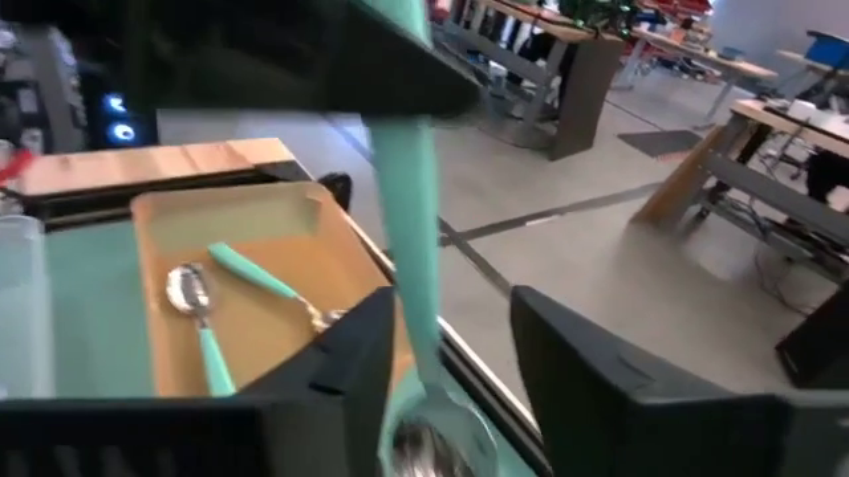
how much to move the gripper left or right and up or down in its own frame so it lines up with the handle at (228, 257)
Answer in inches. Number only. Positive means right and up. [-8.2, -4.7]
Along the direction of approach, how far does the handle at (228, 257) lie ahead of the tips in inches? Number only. 12.1
